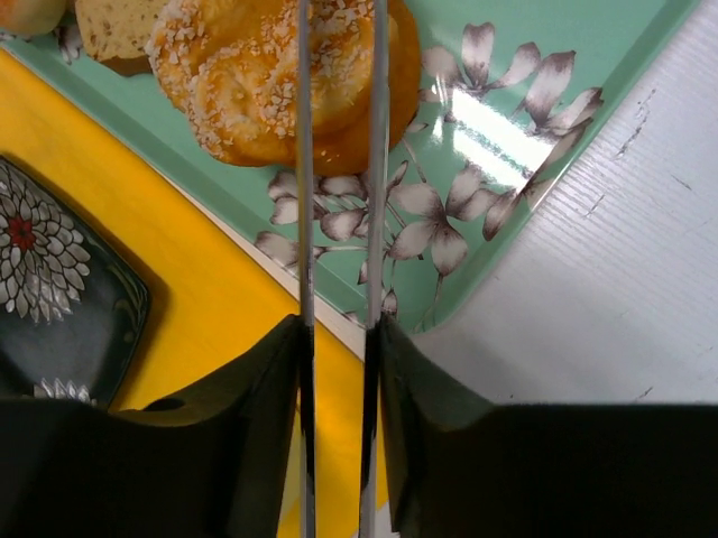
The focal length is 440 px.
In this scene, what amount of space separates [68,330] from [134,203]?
120 mm

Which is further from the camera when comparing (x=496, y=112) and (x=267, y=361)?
(x=496, y=112)

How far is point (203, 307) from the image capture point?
296 millimetres

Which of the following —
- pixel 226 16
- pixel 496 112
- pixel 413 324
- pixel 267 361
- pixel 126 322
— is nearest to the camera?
pixel 267 361

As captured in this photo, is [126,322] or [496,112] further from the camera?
[126,322]

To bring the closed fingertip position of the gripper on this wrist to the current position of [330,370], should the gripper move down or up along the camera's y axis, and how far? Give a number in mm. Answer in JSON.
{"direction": "down", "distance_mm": 42}

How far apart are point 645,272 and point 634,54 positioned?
10.5cm

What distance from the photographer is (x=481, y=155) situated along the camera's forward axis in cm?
23.3

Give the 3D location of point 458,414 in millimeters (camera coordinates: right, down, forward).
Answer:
(16, 22, 69)

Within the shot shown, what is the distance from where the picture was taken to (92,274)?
31.6 centimetres

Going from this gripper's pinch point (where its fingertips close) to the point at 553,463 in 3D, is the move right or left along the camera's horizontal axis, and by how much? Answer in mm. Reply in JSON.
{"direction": "right", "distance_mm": 20}

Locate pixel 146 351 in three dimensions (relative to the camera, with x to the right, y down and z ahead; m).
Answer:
(-0.154, 0.055, 0.317)

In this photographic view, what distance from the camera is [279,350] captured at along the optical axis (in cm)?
10.8

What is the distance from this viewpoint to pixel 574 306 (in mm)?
231

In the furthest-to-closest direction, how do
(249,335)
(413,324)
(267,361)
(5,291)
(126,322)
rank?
(5,291) > (126,322) > (249,335) > (413,324) > (267,361)

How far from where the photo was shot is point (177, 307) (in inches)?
11.91

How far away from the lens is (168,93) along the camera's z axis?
20.4 centimetres

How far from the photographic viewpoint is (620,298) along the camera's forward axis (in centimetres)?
22.4

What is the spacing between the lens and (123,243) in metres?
0.306

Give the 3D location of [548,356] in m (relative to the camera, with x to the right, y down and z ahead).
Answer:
(0.103, 0.044, 0.239)

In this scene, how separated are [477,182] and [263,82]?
120 millimetres

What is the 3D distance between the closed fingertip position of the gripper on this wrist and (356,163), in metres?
0.112

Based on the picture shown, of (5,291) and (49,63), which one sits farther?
(5,291)

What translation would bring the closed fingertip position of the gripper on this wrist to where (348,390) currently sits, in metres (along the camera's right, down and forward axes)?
(0.000, 0.054, 0.121)

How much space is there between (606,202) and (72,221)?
33.6 centimetres

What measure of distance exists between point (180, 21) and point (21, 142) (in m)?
0.225

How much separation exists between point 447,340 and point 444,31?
0.551ft
